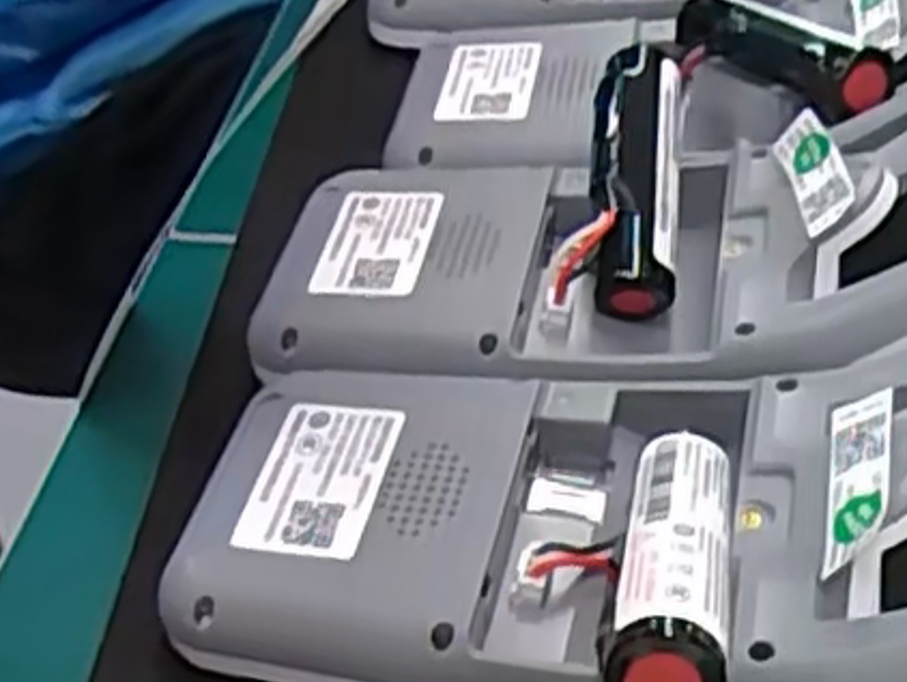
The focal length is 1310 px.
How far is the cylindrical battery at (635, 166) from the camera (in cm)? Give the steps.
Endpoints: (637, 44), (632, 321)
Physical span ≈ 6.5 cm
Span in the image = √((637 - 632)² + (321 - 44)²) = 277 px
Depth = focal length · physical span / span in the image = 1310 · 6.5 / 277 = 30.7 cm
